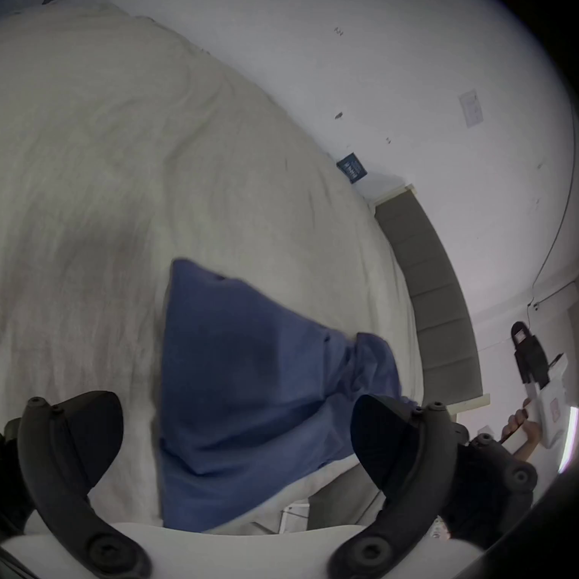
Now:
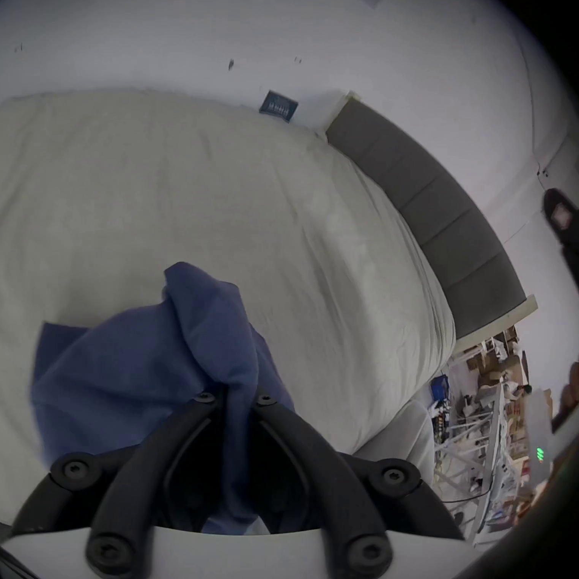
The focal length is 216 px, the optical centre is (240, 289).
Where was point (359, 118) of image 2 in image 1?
[409, 210]
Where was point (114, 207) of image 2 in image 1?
[294, 213]
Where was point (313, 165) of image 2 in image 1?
[371, 238]
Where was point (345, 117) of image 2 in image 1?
[397, 204]
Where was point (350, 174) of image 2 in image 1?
[387, 254]
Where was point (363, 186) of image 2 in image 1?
[393, 269]
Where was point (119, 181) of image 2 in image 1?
[292, 189]
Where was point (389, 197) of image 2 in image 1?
[406, 285]
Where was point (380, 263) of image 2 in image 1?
[394, 333]
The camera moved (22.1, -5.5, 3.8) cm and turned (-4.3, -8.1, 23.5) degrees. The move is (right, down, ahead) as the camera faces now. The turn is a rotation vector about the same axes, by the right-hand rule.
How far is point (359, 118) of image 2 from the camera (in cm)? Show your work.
Same point in image 1: (409, 210)
Lens distortion: too large to triangulate
Estimated depth ≈ 69.1 cm
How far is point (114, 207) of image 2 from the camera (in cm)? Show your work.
Same point in image 1: (294, 213)
Lens distortion: too large to triangulate
Estimated depth ≈ 23.2 cm
